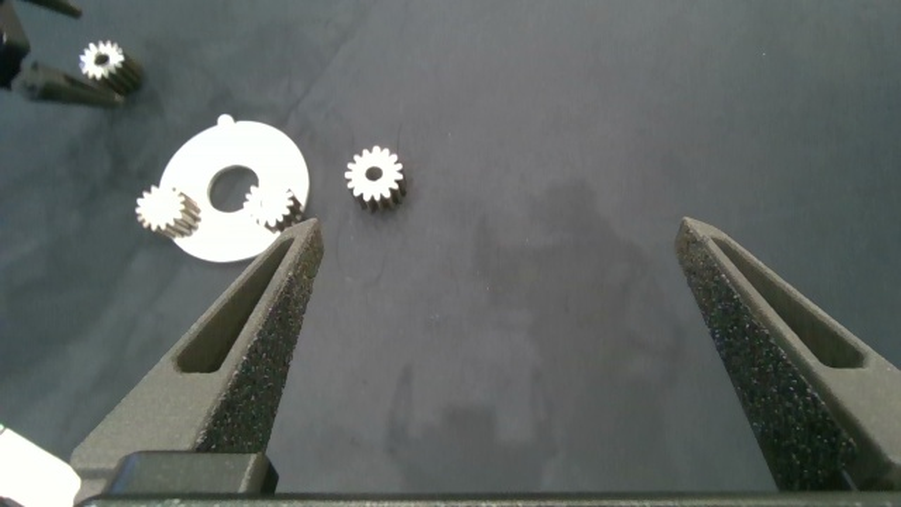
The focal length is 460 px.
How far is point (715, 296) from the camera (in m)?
0.11
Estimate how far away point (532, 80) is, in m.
0.45
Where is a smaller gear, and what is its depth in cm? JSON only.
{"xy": [273, 206], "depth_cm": 38.5}
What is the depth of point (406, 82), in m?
0.45
